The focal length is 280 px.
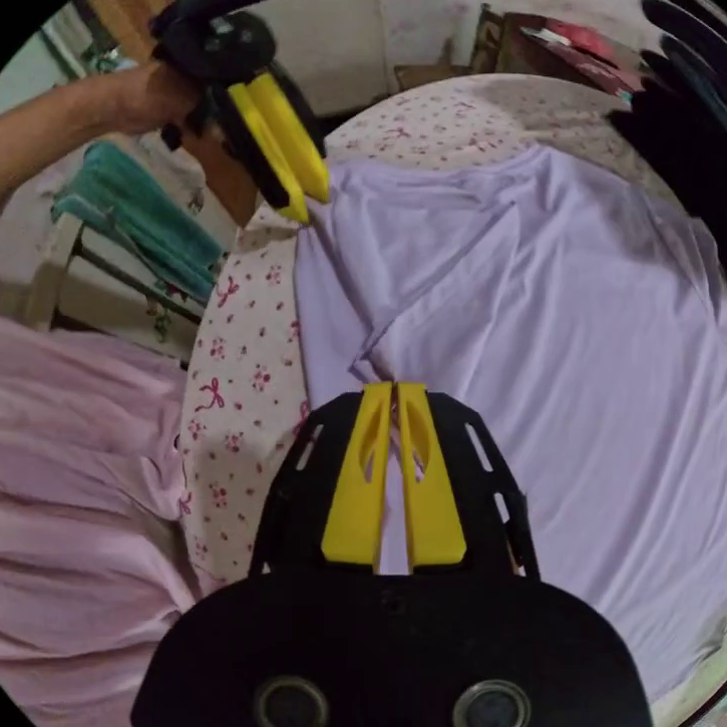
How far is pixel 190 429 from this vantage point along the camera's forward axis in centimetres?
25.4

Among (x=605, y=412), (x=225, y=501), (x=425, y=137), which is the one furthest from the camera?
(x=425, y=137)

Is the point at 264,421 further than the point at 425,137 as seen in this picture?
No

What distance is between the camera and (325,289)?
0.860 feet

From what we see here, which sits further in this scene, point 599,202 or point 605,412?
point 599,202

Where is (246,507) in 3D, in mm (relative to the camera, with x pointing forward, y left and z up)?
(224, 109, -128)

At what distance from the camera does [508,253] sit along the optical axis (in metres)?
0.234

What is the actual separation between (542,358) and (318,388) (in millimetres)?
194

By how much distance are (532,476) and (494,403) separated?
68 millimetres

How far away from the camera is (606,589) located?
129mm

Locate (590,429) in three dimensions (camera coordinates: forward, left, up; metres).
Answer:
(0.182, -0.188, -0.052)

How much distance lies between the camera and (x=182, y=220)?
0.635 meters

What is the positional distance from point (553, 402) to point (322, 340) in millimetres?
206

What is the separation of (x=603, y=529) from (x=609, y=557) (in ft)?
0.095

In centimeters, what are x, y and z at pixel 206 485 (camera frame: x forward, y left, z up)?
(23.6, 15.6, -11.5)

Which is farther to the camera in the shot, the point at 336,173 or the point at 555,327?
the point at 336,173

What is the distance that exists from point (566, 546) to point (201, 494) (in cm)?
32.9

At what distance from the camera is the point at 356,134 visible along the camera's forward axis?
0.320m

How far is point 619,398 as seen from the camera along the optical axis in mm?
184

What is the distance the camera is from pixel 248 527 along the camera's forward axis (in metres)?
0.219

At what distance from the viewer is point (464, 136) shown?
0.292 meters

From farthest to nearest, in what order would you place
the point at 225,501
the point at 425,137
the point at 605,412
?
the point at 425,137, the point at 225,501, the point at 605,412

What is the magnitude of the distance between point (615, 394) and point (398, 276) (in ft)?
0.744
